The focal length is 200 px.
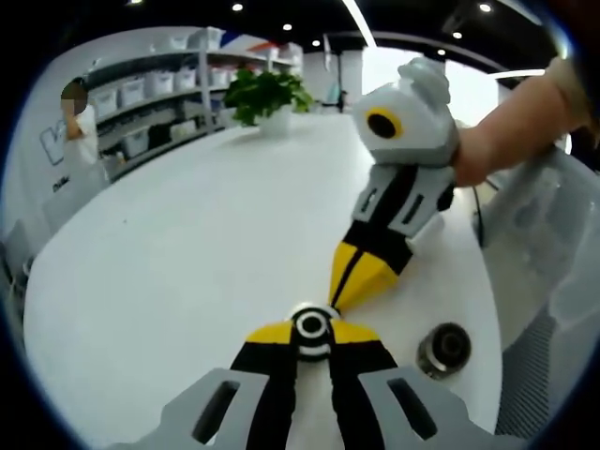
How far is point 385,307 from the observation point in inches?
5.87

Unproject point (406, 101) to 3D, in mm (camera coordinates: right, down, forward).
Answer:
(63, -82, 96)

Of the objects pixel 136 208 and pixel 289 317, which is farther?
pixel 136 208

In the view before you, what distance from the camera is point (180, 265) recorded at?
19.4 centimetres

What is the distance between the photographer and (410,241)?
0.377ft

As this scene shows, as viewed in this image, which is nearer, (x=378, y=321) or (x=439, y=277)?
(x=378, y=321)

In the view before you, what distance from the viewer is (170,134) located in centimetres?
164.0

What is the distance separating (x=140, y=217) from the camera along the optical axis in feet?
0.964

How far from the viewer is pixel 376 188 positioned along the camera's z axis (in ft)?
0.533

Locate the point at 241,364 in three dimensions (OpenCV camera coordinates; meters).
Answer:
(-0.026, 0.053, 0.064)

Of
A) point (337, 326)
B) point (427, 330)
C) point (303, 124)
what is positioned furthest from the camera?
point (303, 124)

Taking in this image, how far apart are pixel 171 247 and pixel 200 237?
0.045 metres

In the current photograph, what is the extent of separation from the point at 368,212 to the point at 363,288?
0.062m

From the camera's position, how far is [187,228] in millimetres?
253

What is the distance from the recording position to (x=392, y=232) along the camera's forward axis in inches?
4.98

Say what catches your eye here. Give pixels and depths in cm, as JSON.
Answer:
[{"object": "small round silver metal wheel", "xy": [309, 324], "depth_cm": 12.3}]

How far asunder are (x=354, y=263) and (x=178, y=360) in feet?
0.532
